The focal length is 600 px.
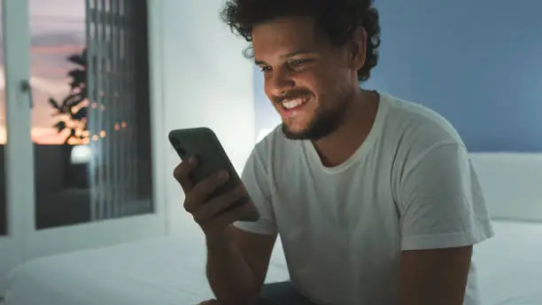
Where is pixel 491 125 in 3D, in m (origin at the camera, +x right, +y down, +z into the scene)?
(0.95, -0.12, 2.57)

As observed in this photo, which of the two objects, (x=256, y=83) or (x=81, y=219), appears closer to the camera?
(x=81, y=219)

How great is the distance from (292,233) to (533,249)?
1.09m

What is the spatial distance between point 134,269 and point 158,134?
1.48 metres

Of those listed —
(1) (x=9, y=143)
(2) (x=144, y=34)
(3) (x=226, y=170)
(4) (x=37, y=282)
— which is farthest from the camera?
(2) (x=144, y=34)

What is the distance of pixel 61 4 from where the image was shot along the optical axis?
276cm

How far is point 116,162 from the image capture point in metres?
2.99

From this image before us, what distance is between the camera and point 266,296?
110 cm

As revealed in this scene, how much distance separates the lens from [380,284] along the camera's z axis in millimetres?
962

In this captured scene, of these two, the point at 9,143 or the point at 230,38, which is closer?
the point at 9,143

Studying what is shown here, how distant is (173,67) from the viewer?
3.18m

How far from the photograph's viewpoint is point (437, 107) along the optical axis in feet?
8.86

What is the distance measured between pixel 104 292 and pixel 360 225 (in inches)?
31.0

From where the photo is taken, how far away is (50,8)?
2.71 metres

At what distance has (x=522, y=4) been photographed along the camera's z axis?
247 cm

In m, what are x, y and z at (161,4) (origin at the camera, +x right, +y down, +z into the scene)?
(-0.57, -0.77, 3.15)

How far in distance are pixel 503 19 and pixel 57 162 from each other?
2066 mm

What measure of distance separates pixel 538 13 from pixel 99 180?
2101 millimetres

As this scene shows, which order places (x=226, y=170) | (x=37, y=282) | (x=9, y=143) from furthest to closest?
(x=9, y=143)
(x=37, y=282)
(x=226, y=170)

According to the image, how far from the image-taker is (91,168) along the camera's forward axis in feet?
9.46

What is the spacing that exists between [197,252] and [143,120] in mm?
1316

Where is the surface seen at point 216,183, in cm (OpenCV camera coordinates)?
(-9, 5, 94)
